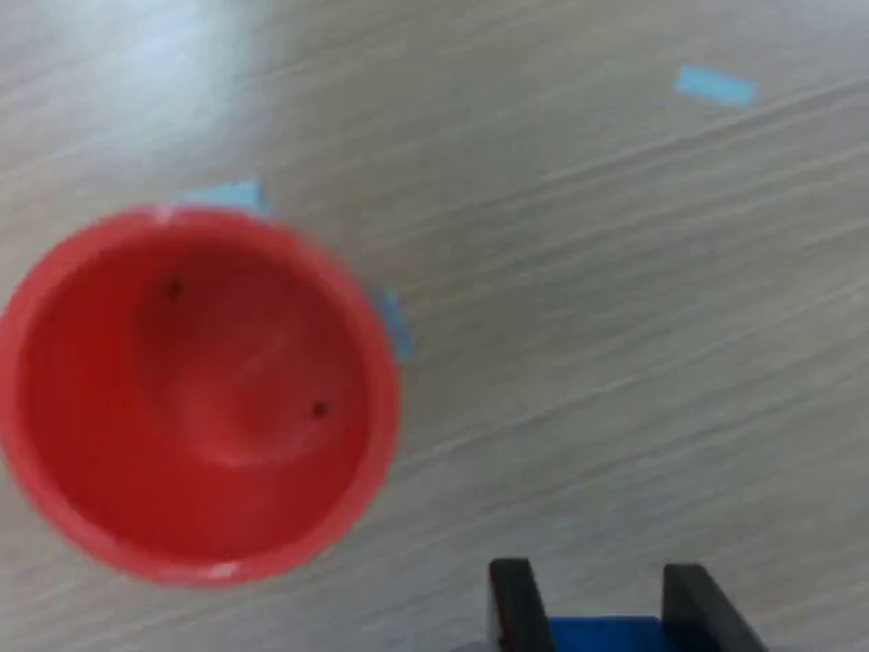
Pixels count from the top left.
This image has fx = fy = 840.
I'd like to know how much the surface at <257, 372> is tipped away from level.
Approximately 1 degree

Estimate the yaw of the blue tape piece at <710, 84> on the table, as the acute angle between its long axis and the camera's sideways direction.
Approximately 17 degrees

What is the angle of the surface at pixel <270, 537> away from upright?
Approximately 1 degree

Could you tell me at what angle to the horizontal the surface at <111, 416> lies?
Approximately 84 degrees

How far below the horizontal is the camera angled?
Approximately 80 degrees

